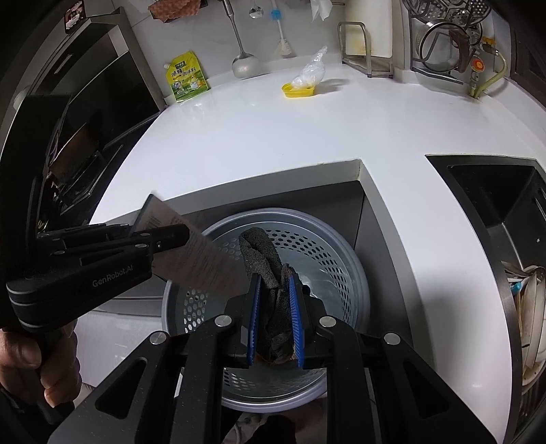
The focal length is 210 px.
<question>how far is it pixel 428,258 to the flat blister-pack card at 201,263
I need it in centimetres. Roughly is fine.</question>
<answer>Just about 20 centimetres.</answer>
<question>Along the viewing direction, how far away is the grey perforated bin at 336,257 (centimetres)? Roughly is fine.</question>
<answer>Roughly 26 centimetres.</answer>
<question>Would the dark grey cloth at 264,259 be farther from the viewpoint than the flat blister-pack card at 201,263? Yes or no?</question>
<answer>no</answer>
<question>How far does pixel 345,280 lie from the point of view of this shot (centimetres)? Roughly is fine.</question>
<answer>25 centimetres or so.</answer>
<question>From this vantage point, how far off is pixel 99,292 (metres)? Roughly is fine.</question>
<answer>Approximately 0.06 metres.</answer>
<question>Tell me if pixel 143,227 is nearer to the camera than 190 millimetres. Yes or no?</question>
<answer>yes</answer>
